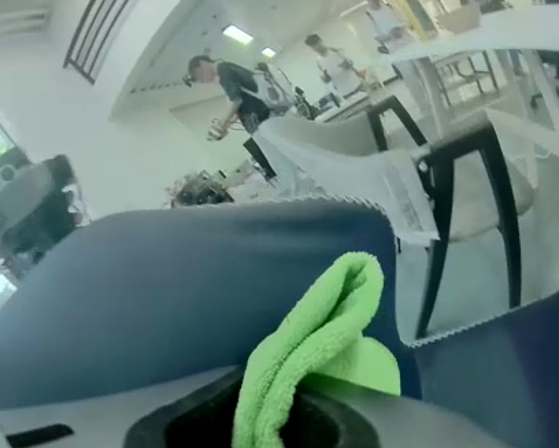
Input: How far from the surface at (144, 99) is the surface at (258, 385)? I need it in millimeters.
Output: 3871 millimeters
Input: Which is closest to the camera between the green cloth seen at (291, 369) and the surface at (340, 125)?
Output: The green cloth seen at (291, 369)
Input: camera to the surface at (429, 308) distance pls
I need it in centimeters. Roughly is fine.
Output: 46 centimeters
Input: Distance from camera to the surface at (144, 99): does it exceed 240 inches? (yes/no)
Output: No
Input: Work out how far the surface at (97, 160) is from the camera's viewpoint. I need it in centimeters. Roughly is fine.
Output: 187 centimeters
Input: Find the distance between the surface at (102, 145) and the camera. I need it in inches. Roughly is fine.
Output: 77 inches
